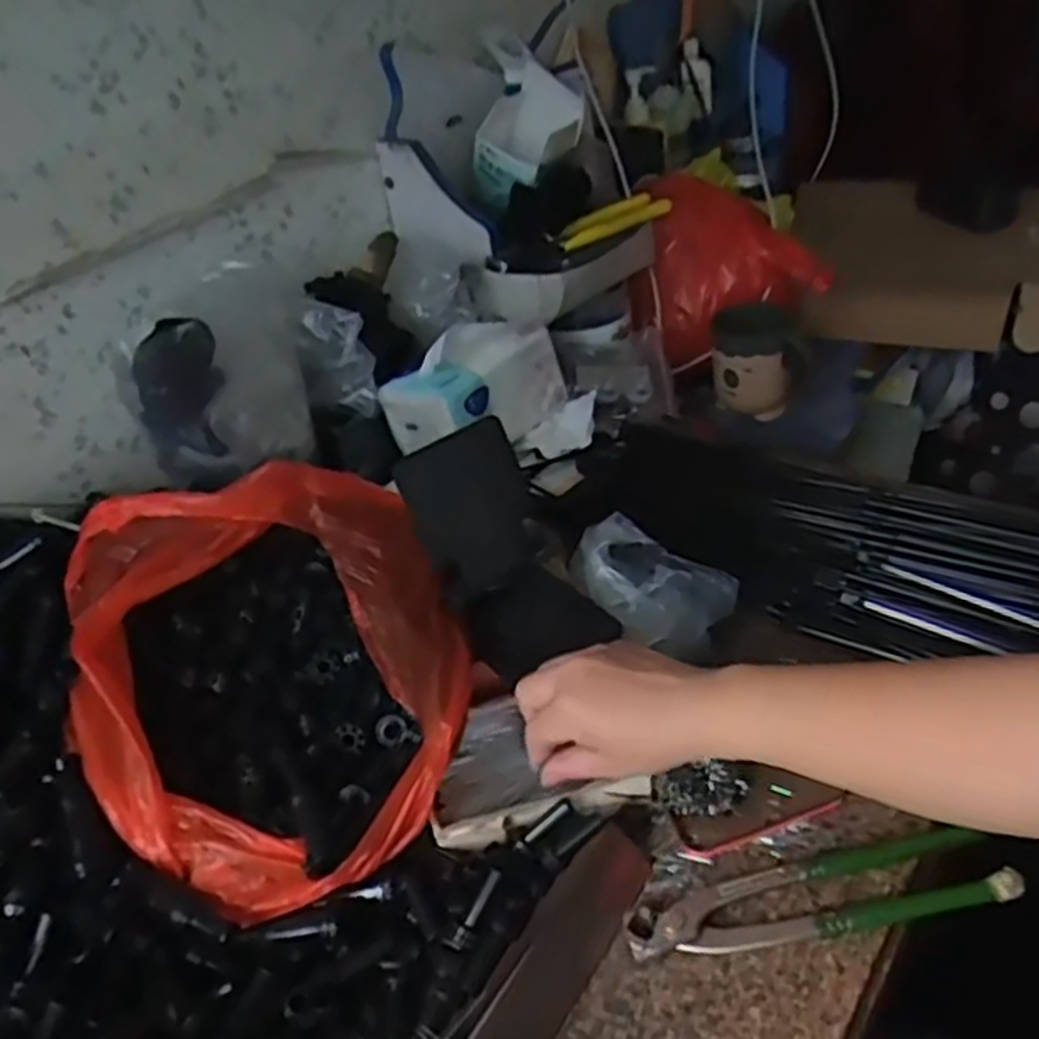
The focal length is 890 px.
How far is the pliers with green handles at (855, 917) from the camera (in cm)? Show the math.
Edges: (630, 952), (1020, 873)
Physical span parallel to the image plane ≈ 20.4 cm
Apparent span = √((1020 − 630)² + (952 − 873)²) = 398 px
Depth = focal length × physical span ÷ apparent span = 890 × 20.4 ÷ 398 = 45.6 cm
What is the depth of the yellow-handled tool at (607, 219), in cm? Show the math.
Edges: (557, 243), (668, 199)
Physical span parallel to the image plane ≈ 12.0 cm
Apparent span = √((668 − 557)² + (243 − 199)²) = 119 px
Depth = focal length × physical span ÷ apparent span = 890 × 12.0 ÷ 119 = 89.7 cm
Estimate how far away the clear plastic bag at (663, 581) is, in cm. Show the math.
Edges: (584, 531), (731, 614)
Physical span parallel to the image plane ≈ 11.6 cm
Apparent span = √((731 − 584)² + (614 − 531)²) = 169 px
Depth = focal length × physical span ÷ apparent span = 890 × 11.6 ÷ 169 = 61.1 cm
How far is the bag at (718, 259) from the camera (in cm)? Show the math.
Edges: (636, 328), (792, 236)
Physical span parallel to the image plane ≈ 19.7 cm
Apparent span = √((792 − 636)² + (328 − 236)²) = 181 px
Depth = focal length × physical span ÷ apparent span = 890 × 19.7 ÷ 181 = 96.9 cm
